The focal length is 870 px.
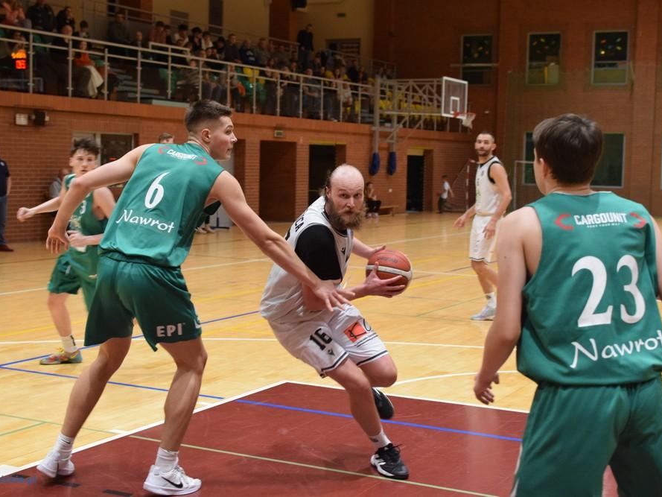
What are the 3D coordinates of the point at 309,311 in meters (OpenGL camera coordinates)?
(-0.11, -0.33, -4.50)

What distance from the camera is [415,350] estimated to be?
7835mm

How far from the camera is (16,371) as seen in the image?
269 inches

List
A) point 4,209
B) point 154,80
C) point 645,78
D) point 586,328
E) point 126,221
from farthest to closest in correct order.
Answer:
1. point 645,78
2. point 154,80
3. point 4,209
4. point 126,221
5. point 586,328

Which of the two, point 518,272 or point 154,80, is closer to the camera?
point 518,272

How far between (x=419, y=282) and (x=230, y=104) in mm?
10594

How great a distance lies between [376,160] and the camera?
2772 centimetres

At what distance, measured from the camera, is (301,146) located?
2463cm

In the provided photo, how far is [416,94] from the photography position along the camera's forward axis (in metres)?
29.9

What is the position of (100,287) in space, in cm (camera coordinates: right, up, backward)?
(-110, -18, -414)

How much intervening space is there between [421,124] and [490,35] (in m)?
5.41

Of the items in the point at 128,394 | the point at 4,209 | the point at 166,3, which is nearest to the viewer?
the point at 128,394

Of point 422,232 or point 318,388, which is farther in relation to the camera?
point 422,232

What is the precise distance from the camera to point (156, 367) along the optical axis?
704cm

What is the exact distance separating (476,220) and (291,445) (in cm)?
541

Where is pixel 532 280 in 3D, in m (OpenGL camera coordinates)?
(0.60, -0.10, -2.61)

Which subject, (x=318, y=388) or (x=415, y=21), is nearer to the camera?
(x=318, y=388)

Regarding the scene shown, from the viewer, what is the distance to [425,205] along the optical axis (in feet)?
105

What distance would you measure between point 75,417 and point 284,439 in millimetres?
1286

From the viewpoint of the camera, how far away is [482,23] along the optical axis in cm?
3314

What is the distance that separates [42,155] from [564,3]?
2129cm

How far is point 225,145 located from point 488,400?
2048 millimetres

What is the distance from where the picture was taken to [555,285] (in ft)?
8.50
